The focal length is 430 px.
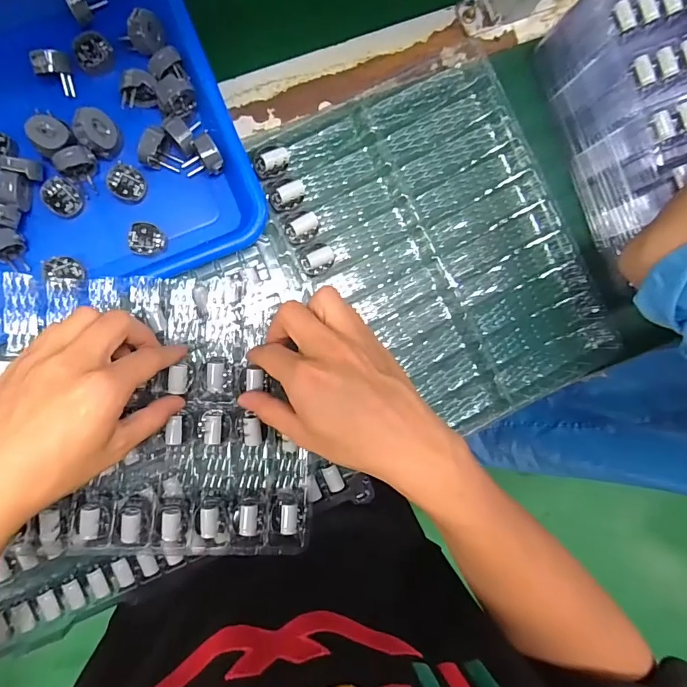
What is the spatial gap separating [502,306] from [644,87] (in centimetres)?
18.5

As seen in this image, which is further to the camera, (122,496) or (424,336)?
(424,336)

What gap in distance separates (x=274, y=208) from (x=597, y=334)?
0.986 feet

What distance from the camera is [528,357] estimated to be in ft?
1.28

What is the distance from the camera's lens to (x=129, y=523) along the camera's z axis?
289 mm

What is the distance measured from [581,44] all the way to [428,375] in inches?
11.03

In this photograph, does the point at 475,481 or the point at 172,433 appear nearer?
the point at 475,481

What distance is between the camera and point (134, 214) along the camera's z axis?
1.068ft

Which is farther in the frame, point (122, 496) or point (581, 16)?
point (581, 16)

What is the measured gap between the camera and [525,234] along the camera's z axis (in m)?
0.39

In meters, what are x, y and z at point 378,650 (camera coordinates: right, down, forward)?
(0.020, 0.187, 0.260)

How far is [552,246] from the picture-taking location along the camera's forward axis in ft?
1.29

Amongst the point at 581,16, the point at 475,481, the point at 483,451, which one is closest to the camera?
the point at 475,481

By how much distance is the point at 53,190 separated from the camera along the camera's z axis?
30.5 cm

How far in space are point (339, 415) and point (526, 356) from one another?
21.9 cm

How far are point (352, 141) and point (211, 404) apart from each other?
246 mm

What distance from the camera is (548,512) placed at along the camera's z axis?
1.15 m

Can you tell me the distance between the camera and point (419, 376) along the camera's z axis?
1.225 ft

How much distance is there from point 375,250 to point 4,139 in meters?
0.30

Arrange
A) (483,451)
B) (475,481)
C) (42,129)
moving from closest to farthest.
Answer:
(475,481), (42,129), (483,451)

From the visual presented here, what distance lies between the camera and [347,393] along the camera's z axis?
246 mm

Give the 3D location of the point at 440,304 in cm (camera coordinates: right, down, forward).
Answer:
(8.2, -3.4, 37.6)

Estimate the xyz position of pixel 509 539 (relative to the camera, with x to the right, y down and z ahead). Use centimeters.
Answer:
(10.0, 12.0, 27.0)
